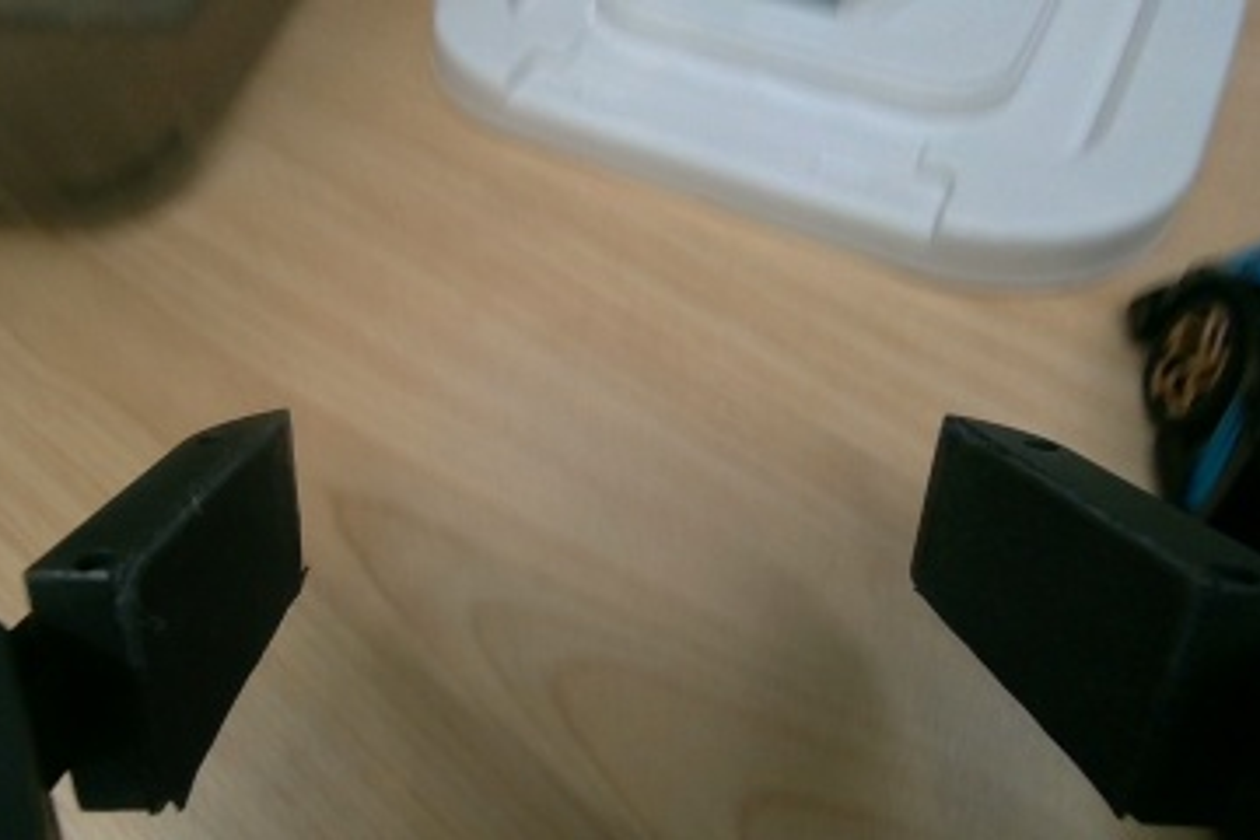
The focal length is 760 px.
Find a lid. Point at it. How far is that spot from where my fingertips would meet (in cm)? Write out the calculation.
Where the fingertips would meet: pixel (591, 463), depth ≈ 11.2 cm
Lid: pixel (873, 120), depth ≈ 15.8 cm
Forward = object depth − fingertip depth = 15.8 − 11.2 = 4.6 cm
Right of the fingertips ≈ 6.3 cm
Down from the fingertips ≈ -6.9 cm
Straight-line distance = √(forward² + right² + down²) = √(4.6² + 6.3² + (-6.9)²) = 10.4 cm
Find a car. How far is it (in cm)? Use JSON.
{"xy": [1216, 397], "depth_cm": 11.1}
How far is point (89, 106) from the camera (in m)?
0.190
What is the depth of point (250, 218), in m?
0.165
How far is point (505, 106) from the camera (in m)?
0.171
